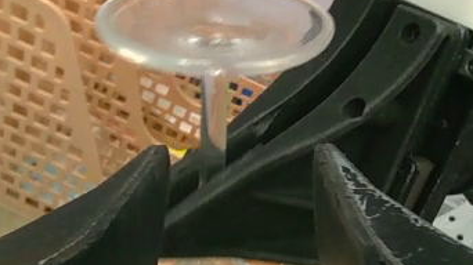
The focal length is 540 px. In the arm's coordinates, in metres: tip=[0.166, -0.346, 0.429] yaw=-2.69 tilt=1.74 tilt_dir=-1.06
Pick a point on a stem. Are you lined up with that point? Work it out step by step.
Stem: at (213, 130)
Spot straight below the gripper: (199, 249)
Gap right in the picture ≈ -0.006 m (as if seen from straight overhead; perspective puts the point's pixel right of the landing spot)
Gap up in the picture ≈ 0.021 m
Picture right, in the arm's axes = (cos(yaw), sin(yaw)) = (cos(-2.69), sin(-2.69)) = (-0.900, -0.436)
Picture up, in the arm's axes = (-sin(yaw), cos(yaw)) = (0.436, -0.900)
Move = gap right × picture right + gap up × picture up = -0.006 × (-0.900, -0.436) + 0.021 × (0.436, -0.900) = (0.015, -0.016) m
New position = tip + move = (0.166, -0.346) + (0.015, -0.016) = (0.181, -0.362) m
Distance to move = √(0.015² + (-0.016)²) = 0.022 m
Lined up (within 0.02 m)? 0.022 ≥ 0.02, so no
